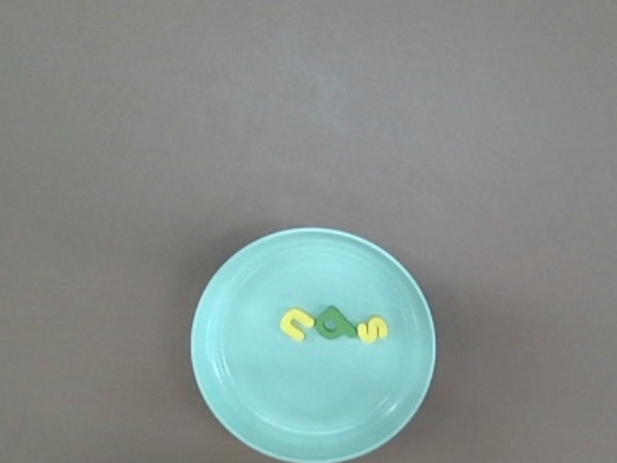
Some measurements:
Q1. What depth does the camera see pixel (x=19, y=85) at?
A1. Approx. 509 millimeters.

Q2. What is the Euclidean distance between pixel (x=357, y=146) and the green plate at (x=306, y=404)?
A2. Approx. 220 millimeters.

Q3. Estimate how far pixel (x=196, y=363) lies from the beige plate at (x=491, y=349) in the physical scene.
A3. I don't see the beige plate anywhere in the frame.

